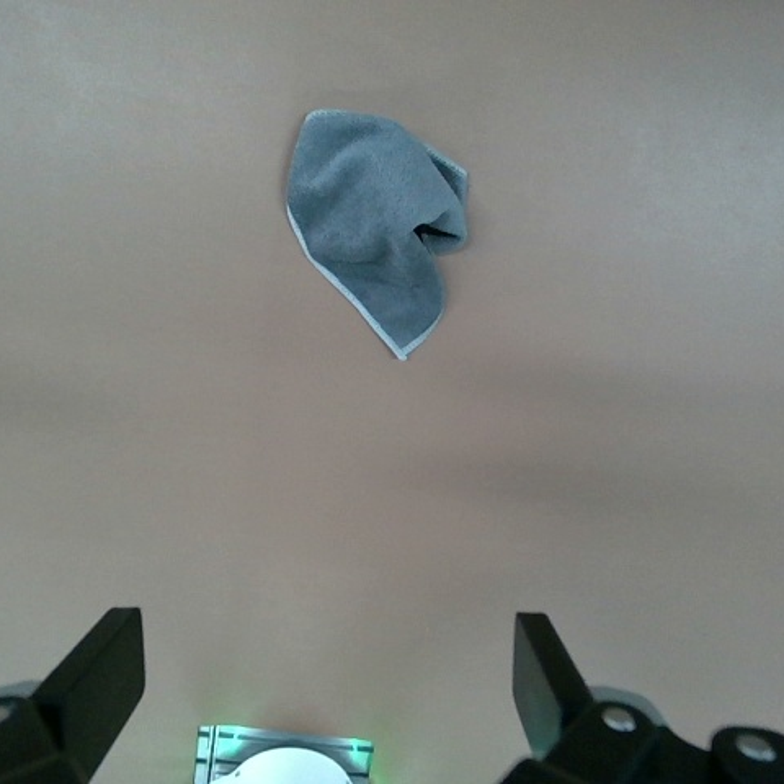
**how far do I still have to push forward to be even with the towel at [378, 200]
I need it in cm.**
I'd say 37.8cm.

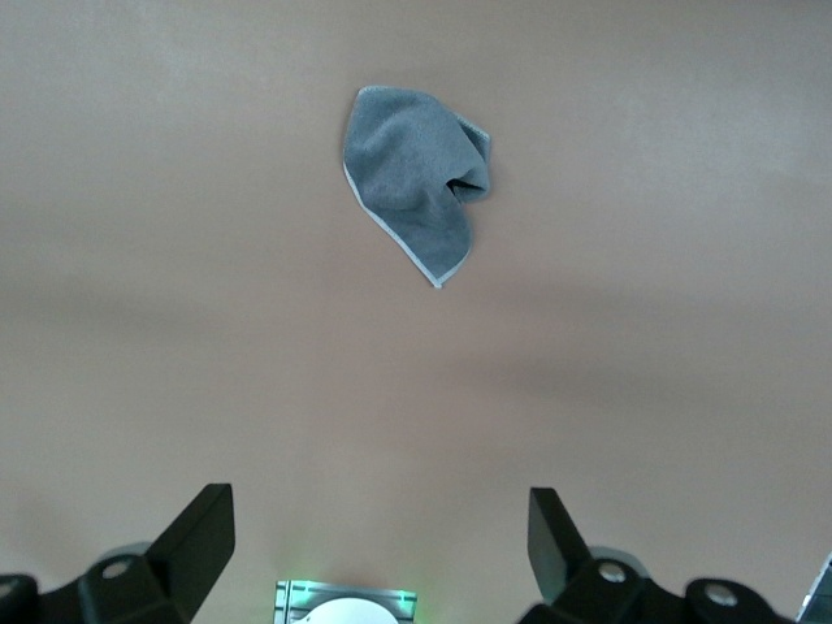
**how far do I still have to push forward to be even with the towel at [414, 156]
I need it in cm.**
I'd say 36.7cm.

